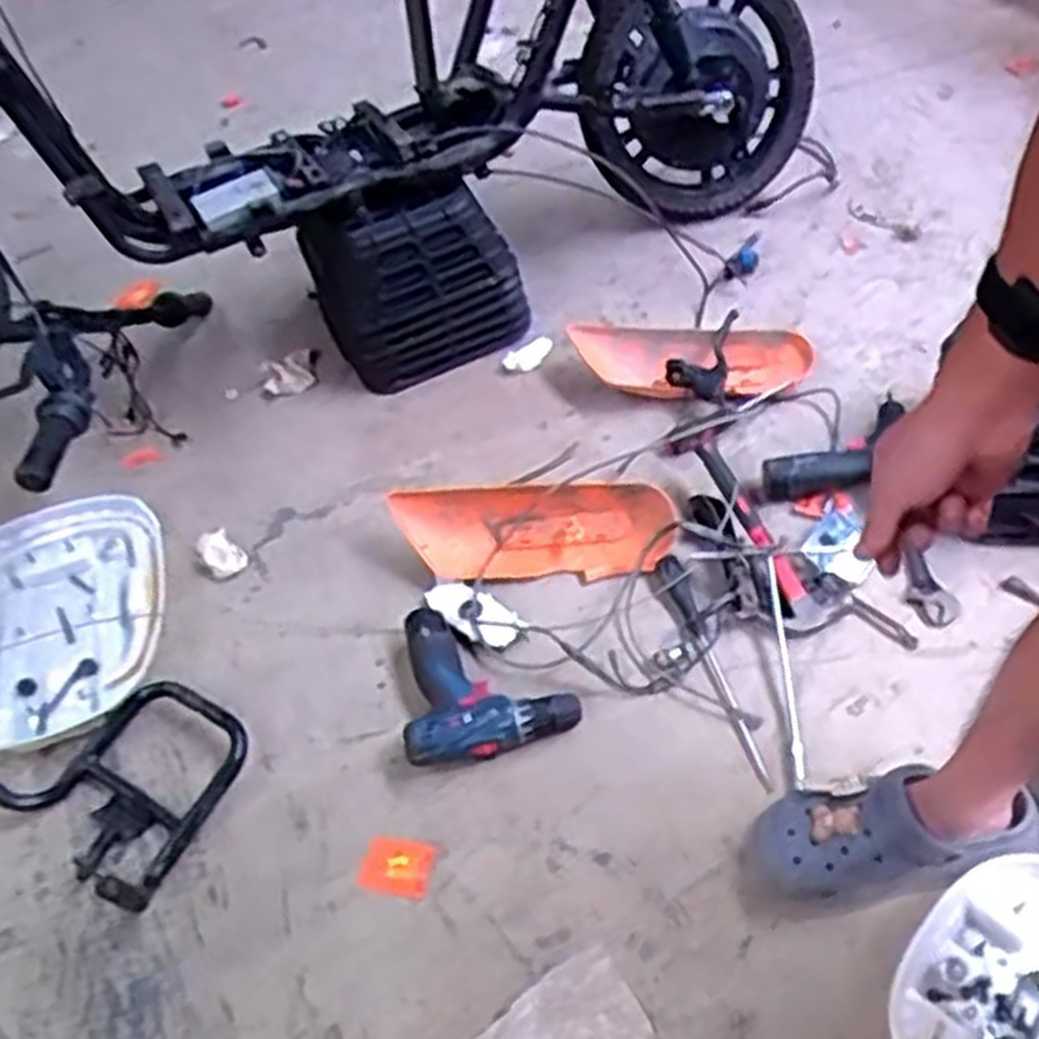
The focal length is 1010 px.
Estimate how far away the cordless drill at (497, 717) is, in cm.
109.9
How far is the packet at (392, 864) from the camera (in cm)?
99.0
